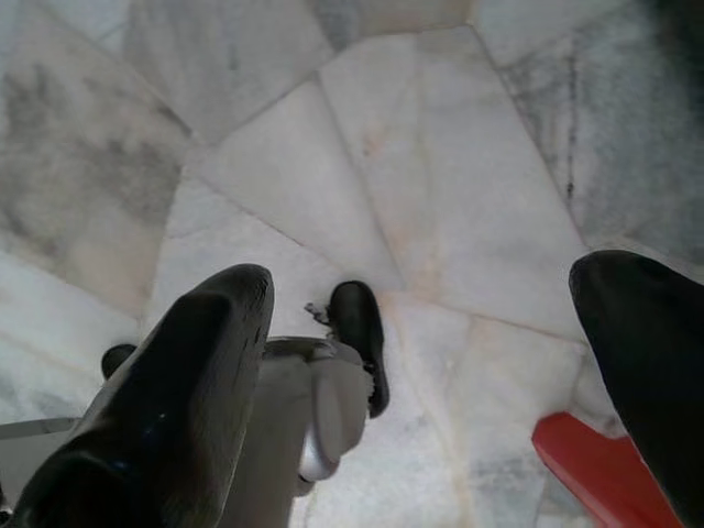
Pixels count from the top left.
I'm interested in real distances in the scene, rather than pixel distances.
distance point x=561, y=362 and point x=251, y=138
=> approx. 56.3 cm
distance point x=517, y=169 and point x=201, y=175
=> approx. 46.7 cm
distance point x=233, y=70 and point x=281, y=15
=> approx. 10.6 cm
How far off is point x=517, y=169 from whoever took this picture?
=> approx. 64.8 cm
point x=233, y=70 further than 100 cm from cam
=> no
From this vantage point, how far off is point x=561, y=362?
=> approx. 64.7 cm
